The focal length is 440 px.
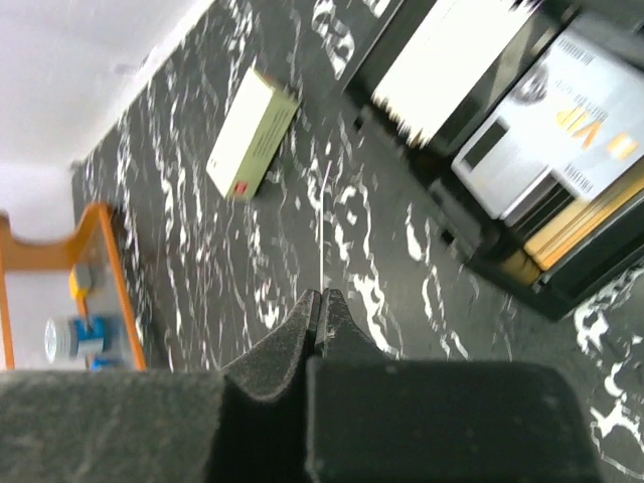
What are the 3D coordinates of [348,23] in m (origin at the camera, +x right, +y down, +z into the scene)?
(0.023, -0.184, 0.367)

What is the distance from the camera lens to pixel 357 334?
9.8 cm

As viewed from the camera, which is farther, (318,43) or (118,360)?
(118,360)

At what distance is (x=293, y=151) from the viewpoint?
41.4 centimetres

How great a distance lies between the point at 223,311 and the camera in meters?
0.49

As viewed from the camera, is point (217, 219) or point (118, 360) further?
point (118, 360)

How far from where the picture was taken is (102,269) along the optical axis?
72.5 centimetres

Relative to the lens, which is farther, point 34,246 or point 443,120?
point 34,246

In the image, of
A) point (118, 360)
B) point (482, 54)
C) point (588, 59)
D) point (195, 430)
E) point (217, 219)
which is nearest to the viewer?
point (195, 430)

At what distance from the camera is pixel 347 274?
36.1 centimetres

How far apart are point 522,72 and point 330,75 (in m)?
0.19

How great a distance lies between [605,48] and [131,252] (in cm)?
65.5

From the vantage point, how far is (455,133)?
0.25 meters

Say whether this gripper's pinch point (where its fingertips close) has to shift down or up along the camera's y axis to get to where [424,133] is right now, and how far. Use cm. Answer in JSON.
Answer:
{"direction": "up", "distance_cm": 8.0}

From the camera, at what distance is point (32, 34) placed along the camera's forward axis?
0.57 meters

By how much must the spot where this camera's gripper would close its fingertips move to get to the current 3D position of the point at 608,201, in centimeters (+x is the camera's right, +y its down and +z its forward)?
(13.3, -3.8, 4.5)

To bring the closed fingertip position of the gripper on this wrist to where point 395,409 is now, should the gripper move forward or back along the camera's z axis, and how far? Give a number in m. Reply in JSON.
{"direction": "back", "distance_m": 0.118}

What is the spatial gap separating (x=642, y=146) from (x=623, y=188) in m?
0.02

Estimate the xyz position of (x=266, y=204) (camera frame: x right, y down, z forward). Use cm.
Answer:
(-5.5, -3.7, 44.2)

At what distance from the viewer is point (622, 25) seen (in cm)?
17.4

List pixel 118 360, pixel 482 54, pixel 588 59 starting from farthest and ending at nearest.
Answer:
1. pixel 118 360
2. pixel 482 54
3. pixel 588 59

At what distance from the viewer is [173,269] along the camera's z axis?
1.905ft

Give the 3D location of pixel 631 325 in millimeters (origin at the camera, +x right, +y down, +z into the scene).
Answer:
(161, 44, 217)

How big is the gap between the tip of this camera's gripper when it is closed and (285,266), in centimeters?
27.1

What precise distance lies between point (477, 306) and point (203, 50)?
45.2 cm

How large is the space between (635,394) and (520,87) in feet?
0.56

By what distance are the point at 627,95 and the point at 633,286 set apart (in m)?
0.10
